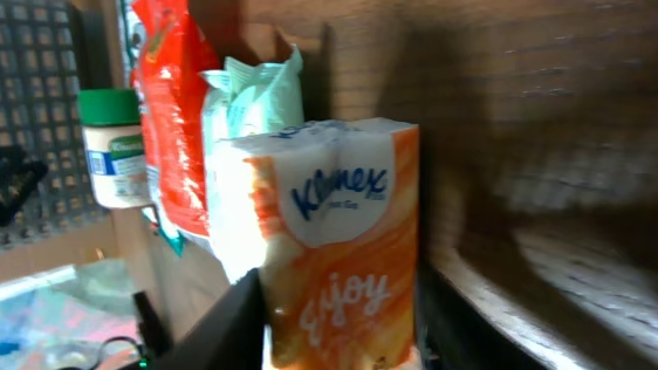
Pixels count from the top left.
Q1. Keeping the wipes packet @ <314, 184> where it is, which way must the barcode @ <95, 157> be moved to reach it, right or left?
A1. Right.

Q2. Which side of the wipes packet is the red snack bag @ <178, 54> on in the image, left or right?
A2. Left.

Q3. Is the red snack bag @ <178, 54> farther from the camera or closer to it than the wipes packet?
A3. Farther.

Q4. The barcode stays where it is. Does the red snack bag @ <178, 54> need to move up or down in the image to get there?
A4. Down.

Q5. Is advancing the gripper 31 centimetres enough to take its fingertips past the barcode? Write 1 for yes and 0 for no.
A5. 1

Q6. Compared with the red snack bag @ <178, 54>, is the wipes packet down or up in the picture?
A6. Down.

